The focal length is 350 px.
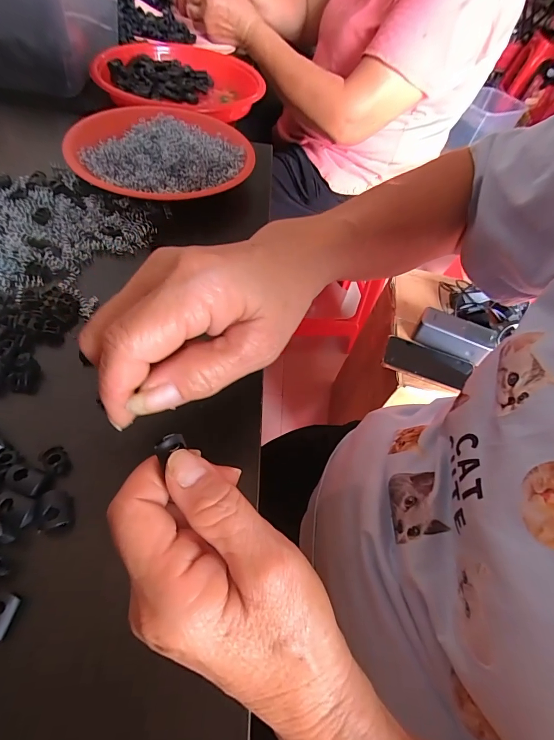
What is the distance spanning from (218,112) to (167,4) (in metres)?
0.630

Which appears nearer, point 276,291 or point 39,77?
point 276,291

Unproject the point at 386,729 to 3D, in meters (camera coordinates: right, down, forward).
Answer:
(0.041, 0.137, 0.134)

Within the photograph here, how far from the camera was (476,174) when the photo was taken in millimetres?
277

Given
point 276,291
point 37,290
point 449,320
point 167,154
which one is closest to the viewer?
point 276,291

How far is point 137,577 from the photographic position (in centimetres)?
12.3

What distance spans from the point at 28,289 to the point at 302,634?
30.2 cm

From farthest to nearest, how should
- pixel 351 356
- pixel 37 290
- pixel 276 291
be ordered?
pixel 351 356 > pixel 37 290 > pixel 276 291

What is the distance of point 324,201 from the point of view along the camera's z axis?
0.799 meters

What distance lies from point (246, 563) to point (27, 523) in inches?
5.52

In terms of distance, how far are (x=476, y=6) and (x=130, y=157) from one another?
607mm

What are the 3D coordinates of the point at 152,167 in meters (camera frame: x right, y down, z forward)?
(-0.130, -0.209, 0.366)

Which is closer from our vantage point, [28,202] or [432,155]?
[28,202]

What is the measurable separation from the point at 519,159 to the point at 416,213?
7.5cm

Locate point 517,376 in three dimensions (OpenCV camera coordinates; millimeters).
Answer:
(133, 4, 202)

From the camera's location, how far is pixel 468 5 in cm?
56.9

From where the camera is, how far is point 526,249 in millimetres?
256

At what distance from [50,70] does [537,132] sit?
590 millimetres

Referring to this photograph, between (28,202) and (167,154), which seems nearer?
(28,202)

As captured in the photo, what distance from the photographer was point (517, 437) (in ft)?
0.620

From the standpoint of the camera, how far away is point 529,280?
264mm

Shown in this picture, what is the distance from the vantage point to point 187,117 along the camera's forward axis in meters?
0.443

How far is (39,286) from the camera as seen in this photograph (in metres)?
0.281
